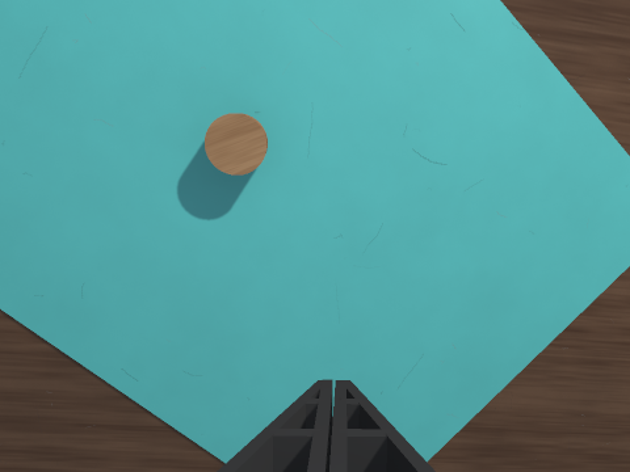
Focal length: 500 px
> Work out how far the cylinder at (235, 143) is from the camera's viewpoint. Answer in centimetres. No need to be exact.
It's about 31 cm away.
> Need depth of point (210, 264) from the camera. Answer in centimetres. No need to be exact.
Maybe 35 cm.
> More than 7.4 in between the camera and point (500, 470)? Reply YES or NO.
YES
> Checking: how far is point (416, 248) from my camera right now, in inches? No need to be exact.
Close to 14 in.
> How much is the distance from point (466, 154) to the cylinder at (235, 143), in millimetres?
It's about 159 mm.
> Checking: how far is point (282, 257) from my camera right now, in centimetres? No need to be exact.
It's roughly 35 cm from the lens.
